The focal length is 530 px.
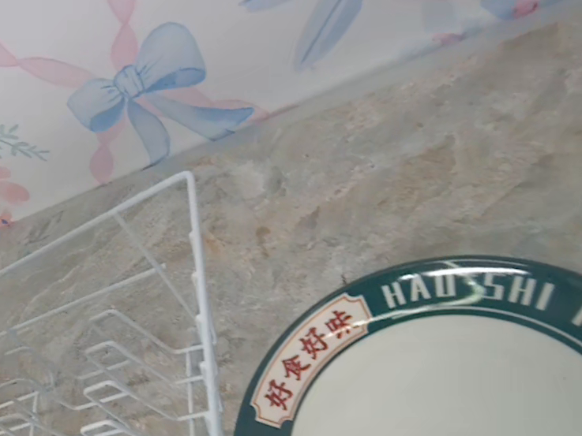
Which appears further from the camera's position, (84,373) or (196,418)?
(84,373)

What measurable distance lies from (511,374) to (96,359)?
0.282 meters

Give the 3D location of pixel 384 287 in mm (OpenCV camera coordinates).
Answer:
(47, 39, 331)

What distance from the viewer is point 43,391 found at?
1.340 ft

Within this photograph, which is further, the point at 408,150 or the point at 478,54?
the point at 478,54

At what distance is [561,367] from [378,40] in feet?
0.933

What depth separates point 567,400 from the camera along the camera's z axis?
29.1 cm

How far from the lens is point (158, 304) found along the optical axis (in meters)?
0.430

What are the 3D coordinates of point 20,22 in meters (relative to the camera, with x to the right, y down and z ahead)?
(-0.236, -0.166, 0.450)

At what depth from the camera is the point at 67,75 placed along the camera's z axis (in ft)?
1.610

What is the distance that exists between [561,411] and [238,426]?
14.9 cm

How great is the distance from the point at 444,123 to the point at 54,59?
325 mm

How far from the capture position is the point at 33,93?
0.499m

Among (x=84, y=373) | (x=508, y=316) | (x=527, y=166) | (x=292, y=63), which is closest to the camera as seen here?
(x=508, y=316)

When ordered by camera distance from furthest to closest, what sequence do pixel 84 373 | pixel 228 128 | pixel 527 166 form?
pixel 228 128
pixel 84 373
pixel 527 166

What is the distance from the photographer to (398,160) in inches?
16.78

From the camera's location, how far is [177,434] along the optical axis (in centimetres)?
35.4

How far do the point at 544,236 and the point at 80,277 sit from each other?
14.13 inches

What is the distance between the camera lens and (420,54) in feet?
1.631

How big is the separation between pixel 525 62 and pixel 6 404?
18.20 inches

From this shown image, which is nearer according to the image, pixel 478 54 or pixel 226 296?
pixel 226 296

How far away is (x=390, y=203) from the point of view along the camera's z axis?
40.7 centimetres

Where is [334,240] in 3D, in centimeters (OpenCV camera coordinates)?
(2.5, 1.7, 40.6)
